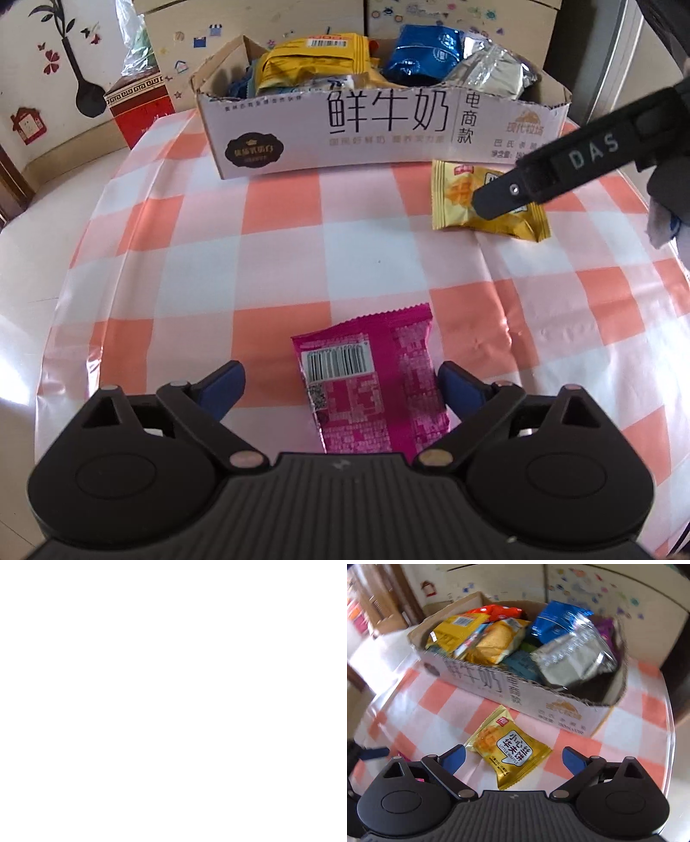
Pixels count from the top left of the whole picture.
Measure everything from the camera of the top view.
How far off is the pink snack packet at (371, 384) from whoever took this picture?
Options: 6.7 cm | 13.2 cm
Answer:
13.2 cm
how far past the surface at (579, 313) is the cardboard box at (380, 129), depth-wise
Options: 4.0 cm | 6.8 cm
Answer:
4.0 cm
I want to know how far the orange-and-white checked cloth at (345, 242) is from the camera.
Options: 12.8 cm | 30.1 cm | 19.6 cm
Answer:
19.6 cm
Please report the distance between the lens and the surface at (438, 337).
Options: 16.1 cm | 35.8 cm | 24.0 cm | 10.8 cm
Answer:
16.1 cm
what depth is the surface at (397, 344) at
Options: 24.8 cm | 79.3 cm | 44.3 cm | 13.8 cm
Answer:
13.8 cm
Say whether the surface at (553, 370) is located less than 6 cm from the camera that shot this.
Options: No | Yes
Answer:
No
